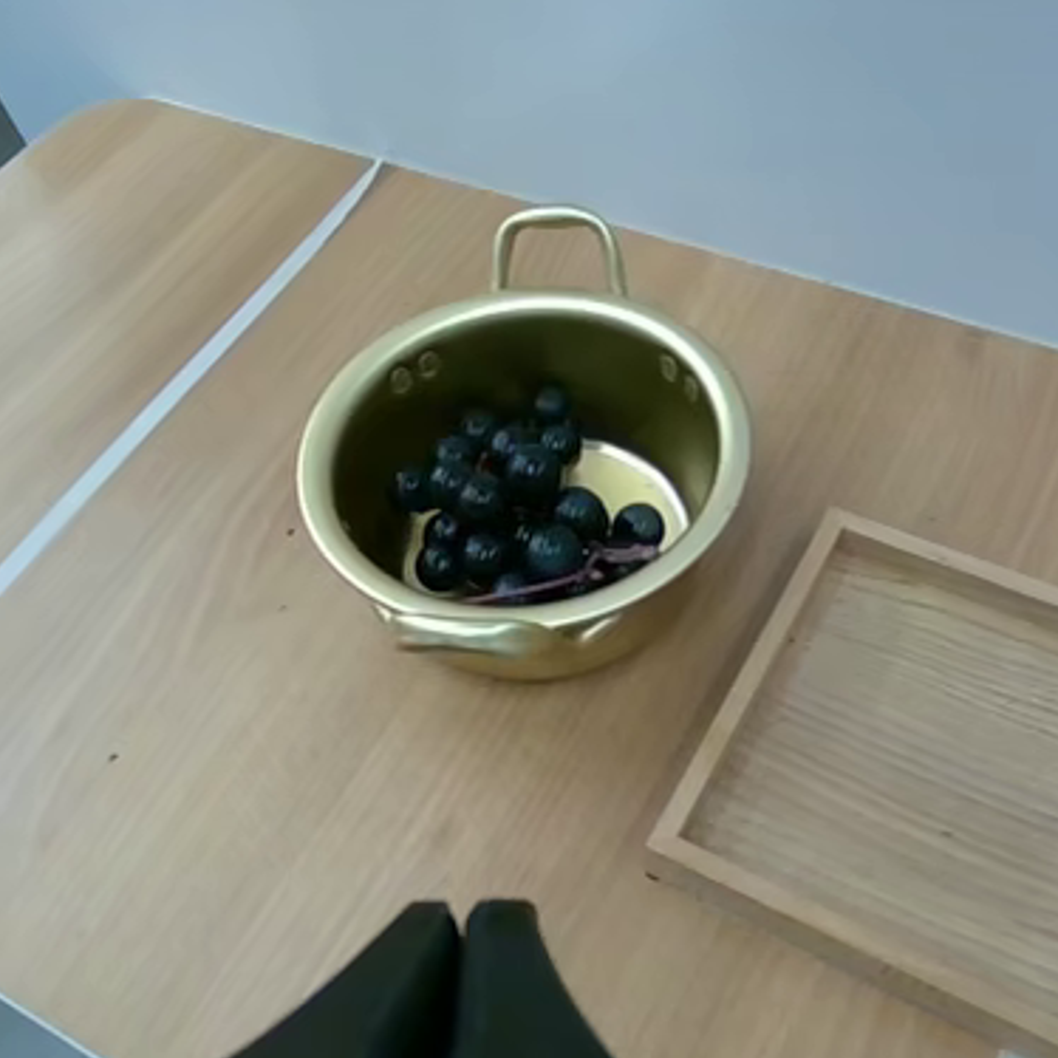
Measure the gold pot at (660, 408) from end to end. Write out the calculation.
True span ≈ 15.8 cm
Opposite edges: (407, 323), (661, 620)
Apparent span = sqrt((661 - 407)^2 + (620 - 323)^2) = 391 px
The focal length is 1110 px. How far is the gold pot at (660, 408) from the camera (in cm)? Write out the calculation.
Depth = focal length * true span / apparent span = 1110 * 15.8 / 391 = 44.9 cm
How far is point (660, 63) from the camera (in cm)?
48.4
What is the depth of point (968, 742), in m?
0.39
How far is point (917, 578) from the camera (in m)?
0.43
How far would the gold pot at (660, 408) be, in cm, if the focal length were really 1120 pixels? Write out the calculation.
Depth = focal length * true span / apparent span = 1120 * 15.8 / 391 = 45.3 cm
